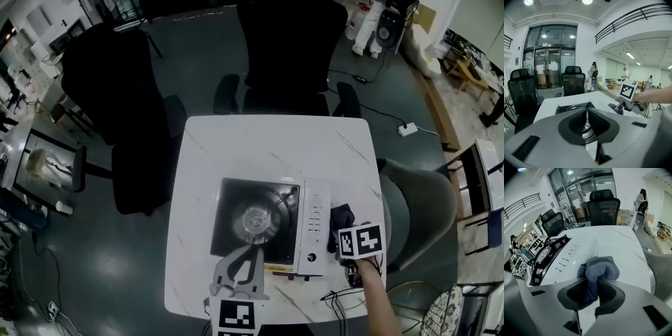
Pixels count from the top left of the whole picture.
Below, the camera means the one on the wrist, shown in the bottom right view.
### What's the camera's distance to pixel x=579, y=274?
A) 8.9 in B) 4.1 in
B

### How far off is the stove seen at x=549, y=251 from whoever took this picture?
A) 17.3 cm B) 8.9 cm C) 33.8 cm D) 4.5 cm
A

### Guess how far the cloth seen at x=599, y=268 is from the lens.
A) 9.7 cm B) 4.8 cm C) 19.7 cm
A

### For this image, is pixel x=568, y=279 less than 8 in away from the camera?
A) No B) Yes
B

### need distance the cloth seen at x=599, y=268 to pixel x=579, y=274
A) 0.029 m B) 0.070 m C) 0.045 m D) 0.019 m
C

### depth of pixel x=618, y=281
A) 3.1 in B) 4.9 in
B

